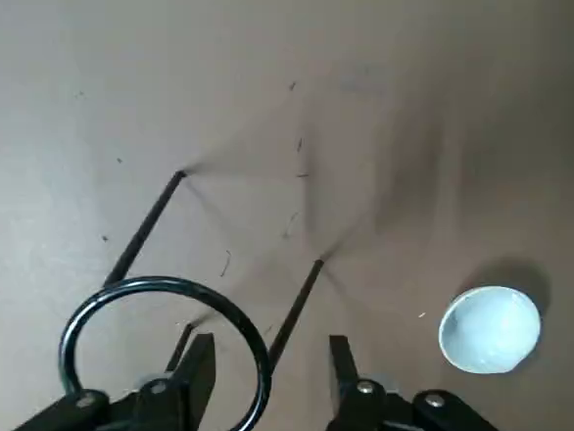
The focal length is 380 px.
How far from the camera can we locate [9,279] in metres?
0.28

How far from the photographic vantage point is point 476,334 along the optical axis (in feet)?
0.87

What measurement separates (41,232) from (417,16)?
281mm

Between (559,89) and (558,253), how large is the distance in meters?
0.11

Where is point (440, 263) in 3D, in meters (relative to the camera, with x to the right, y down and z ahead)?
(0.105, 0.033, 0.258)

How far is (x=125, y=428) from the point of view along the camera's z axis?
3.32 inches

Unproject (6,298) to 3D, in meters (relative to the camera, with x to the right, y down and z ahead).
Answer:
(-0.206, 0.061, 0.280)

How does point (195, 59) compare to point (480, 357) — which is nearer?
point (195, 59)

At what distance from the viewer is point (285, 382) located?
28.9 centimetres

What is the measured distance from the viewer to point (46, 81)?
23.7cm

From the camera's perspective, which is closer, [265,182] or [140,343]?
[265,182]

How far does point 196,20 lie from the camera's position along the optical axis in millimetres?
224

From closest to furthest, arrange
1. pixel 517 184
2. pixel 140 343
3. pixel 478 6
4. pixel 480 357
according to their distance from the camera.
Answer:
pixel 478 6, pixel 517 184, pixel 480 357, pixel 140 343

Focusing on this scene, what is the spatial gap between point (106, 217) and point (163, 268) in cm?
5.2

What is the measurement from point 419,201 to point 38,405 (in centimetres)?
33.5

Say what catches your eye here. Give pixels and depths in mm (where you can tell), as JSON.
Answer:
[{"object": "black wire tripod", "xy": [183, 342]}, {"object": "small white crucible", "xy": [490, 329], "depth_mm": 263}]

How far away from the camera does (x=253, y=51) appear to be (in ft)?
0.74

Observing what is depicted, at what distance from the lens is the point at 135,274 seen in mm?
271
